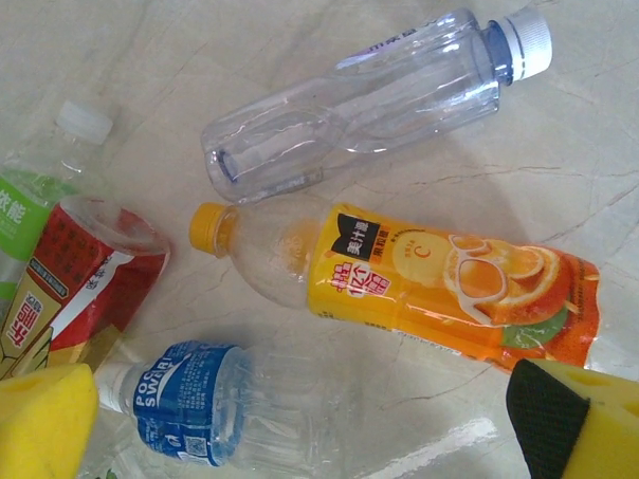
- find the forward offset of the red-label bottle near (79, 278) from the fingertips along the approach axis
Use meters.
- 0.13 meters.
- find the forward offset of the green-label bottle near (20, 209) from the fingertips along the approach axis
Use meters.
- 0.17 meters.
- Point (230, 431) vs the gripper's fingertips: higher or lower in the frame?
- Lower.
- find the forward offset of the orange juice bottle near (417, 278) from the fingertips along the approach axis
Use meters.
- 0.09 meters.
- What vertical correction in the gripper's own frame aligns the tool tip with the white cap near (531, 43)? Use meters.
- 0.06 meters up.
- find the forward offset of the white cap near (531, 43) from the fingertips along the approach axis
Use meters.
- 0.14 meters.
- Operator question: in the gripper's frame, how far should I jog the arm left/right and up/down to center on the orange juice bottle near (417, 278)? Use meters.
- 0.05 meters to the right, then 0.03 meters down.
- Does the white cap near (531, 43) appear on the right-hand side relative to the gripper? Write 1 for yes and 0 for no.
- 1
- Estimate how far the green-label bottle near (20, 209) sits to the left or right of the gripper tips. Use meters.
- 0.18 meters to the left.
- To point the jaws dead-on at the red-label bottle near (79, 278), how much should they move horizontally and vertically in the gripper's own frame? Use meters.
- 0.13 meters to the left, then 0.06 meters down.
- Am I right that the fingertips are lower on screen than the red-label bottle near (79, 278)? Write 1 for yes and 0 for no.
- 1.
